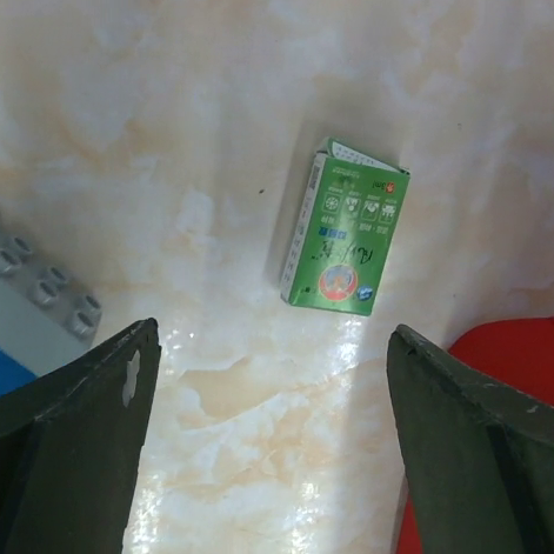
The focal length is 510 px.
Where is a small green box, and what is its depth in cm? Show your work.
Location: (354, 194)
Edge pixels: (322, 308), (366, 155)
Apparent size = √((366 - 322)² + (308 - 155)²) = 159 px
Actual size ≈ 5.9 cm
Depth = focal length × actual size / apparent size = 510 × 5.9 / 159 = 18.9 cm
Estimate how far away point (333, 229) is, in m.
0.186
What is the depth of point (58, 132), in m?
0.178
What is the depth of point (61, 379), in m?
0.098
